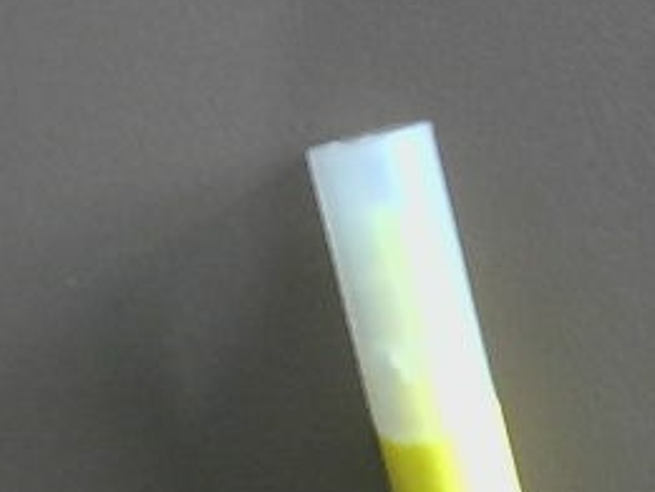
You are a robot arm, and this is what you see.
Prompt: Guess how far the surface at (414,36) is from the lens. Report lengths in cm.
Response: approx. 14.4 centimeters

Prompt: Range to the surface at (296,442)? Report lengths in cm.
Response: approx. 15.2 centimeters

Prompt: Distance of the surface at (623,127) from the lens? Report lengths in cm.
Response: approx. 14.5 centimeters

Prompt: What's the as-the-crow-flies distance from the surface at (296,442) to the surface at (482,319)? Report lengths in cm.
Response: approx. 2.9 centimeters

